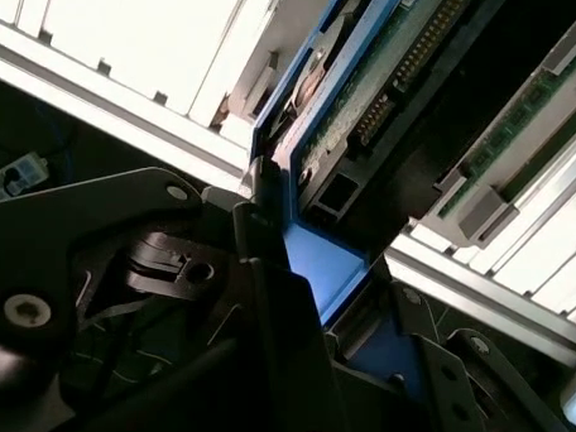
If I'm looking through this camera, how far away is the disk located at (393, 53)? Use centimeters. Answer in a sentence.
In camera coordinates, the disk located at (393, 53) has a depth of 12.5 cm.
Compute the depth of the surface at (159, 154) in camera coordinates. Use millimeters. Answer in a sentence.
The distance from the camera to the surface at (159, 154) is 350 mm.
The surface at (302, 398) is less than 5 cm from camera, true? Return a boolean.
False
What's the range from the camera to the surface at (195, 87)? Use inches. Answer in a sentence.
The depth of the surface at (195, 87) is 13.0 in.
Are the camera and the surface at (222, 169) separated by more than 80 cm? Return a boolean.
False
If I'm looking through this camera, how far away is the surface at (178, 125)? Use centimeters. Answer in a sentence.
The surface at (178, 125) sits 34.2 cm from the camera.
